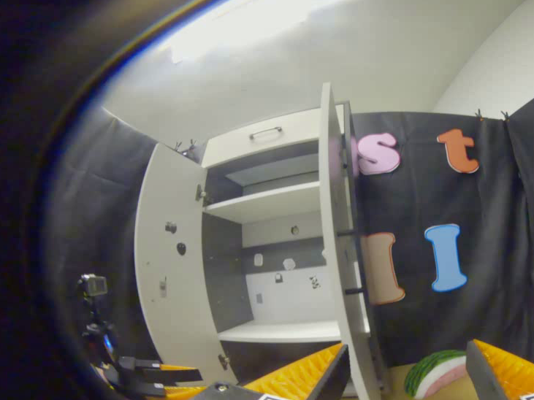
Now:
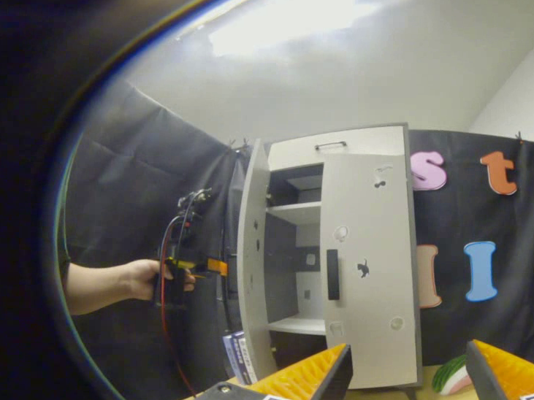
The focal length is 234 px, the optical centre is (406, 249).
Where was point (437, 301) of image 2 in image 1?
[400, 294]
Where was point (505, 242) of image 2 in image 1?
[471, 224]
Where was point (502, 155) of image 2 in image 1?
[460, 133]
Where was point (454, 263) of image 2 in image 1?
[414, 251]
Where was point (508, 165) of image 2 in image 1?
[468, 142]
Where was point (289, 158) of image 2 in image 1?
[225, 151]
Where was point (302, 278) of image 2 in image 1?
[252, 281]
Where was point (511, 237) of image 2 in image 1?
[477, 218]
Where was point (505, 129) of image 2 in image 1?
[464, 108]
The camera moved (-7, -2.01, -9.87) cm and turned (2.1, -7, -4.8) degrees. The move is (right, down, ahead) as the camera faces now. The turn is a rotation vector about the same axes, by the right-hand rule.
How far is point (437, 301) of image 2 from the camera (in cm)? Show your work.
Same point in image 1: (400, 294)
Lens distortion: too large to triangulate
Estimated depth ≈ 102.6 cm
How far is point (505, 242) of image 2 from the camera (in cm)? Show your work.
Same point in image 1: (471, 224)
Lens distortion: too large to triangulate
Estimated depth ≈ 107.0 cm
